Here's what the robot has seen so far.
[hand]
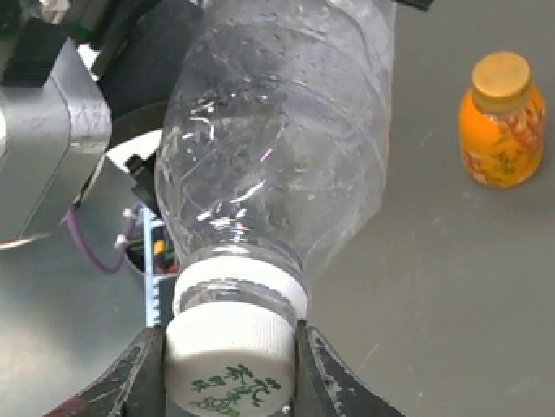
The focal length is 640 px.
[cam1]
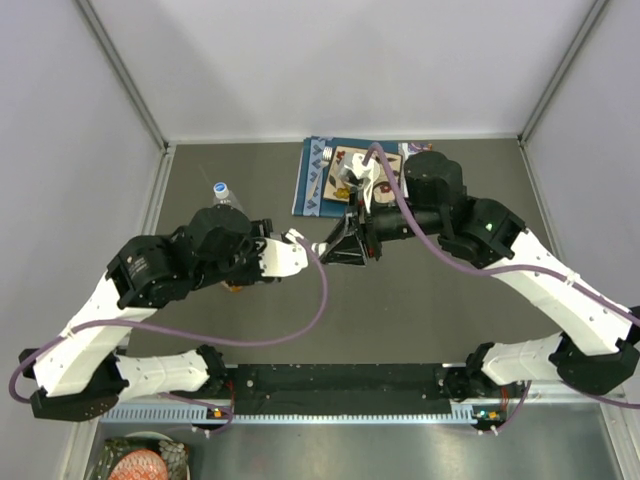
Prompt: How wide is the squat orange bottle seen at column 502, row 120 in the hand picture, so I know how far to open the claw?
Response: Around 6.3 cm

